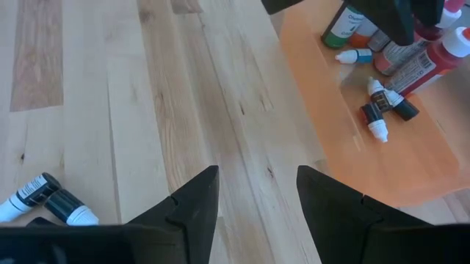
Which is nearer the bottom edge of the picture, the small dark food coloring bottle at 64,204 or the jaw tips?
the small dark food coloring bottle at 64,204
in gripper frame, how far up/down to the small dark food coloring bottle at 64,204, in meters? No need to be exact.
0.07 m down
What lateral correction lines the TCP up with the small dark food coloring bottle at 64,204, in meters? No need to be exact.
0.15 m to the left
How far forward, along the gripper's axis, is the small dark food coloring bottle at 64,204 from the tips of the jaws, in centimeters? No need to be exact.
roughly 6 cm
